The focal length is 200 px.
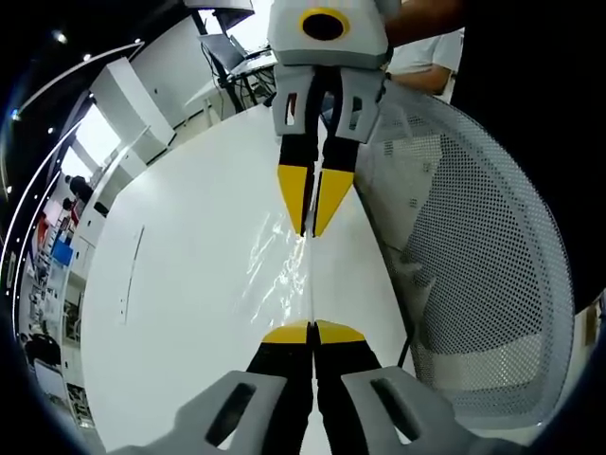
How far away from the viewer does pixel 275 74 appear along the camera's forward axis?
0.387 feet

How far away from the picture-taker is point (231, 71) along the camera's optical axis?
573 mm

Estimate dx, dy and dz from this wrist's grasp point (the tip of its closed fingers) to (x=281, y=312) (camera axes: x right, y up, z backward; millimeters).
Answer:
(-31, -58, -116)

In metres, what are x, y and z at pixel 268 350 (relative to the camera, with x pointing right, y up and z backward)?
(-0.017, -0.054, -0.075)

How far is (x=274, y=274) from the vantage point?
27.1cm

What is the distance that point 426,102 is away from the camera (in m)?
0.17

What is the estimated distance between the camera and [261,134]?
0.50 meters

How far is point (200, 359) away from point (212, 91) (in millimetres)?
2232

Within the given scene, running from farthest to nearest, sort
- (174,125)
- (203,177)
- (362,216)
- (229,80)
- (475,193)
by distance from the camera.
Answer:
(174,125), (229,80), (203,177), (362,216), (475,193)

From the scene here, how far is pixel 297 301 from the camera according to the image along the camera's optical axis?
24.2 cm

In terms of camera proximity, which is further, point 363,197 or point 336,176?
point 363,197

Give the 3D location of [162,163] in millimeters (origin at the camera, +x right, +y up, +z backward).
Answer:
(-643, 284, -679)

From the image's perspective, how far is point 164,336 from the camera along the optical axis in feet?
0.84

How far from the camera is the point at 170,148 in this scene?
9.801 feet

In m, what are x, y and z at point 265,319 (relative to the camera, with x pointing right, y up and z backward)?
(-0.056, -0.120, -0.239)

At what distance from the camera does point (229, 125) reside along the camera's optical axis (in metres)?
0.62

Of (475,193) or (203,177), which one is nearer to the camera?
(475,193)

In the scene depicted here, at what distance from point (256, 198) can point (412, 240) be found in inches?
10.74

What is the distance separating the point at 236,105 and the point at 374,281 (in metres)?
0.92

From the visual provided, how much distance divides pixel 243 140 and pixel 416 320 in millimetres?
567

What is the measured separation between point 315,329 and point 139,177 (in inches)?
43.97

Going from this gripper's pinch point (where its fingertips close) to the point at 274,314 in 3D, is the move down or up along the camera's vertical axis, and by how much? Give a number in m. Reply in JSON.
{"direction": "down", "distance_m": 0.061}

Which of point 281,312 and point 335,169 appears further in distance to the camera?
point 281,312

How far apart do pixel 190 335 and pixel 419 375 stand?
13.11 inches

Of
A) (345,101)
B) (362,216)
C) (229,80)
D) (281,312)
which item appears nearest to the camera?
(345,101)

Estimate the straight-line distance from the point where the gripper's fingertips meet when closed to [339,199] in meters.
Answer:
0.07

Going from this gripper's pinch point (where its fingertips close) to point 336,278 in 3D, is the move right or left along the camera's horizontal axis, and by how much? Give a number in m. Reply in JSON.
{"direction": "right", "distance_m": 0.038}
